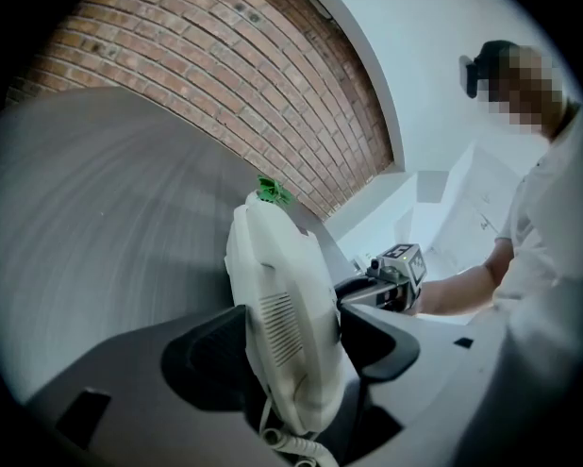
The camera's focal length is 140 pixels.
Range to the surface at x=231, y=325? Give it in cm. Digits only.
6.3
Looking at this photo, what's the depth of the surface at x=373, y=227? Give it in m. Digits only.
0.980
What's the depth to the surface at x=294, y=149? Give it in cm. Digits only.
60.3
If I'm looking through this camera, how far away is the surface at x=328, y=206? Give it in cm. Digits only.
95.8
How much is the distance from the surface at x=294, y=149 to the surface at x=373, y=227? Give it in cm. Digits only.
78.8
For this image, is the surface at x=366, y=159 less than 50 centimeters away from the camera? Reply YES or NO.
NO
